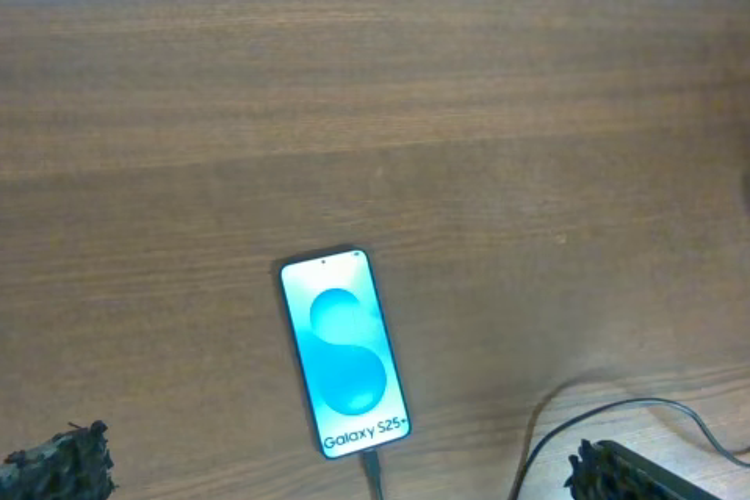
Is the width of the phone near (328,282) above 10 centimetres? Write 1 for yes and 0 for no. 0
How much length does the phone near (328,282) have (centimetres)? around 15.7 centimetres
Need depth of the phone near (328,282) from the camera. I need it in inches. around 16.3 inches
